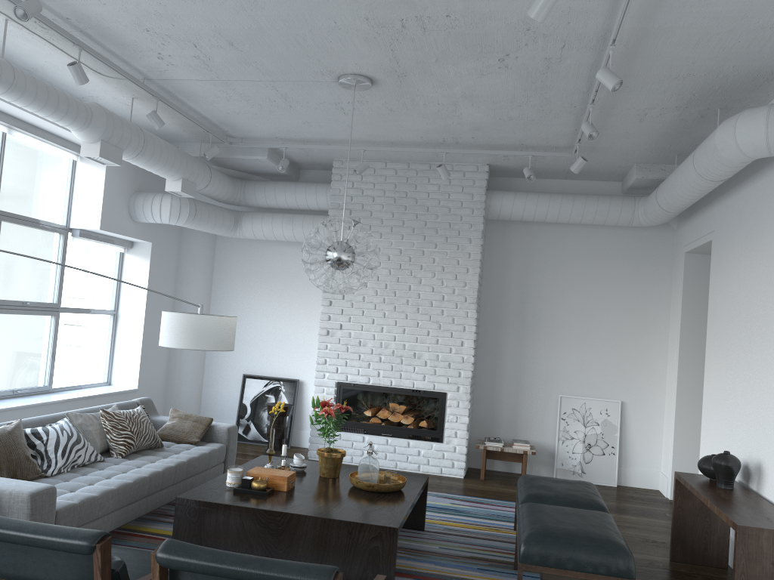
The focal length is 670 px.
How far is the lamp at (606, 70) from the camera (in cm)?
376.0
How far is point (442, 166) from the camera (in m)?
6.256
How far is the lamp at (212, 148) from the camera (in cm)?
631.0
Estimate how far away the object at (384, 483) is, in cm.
447.5
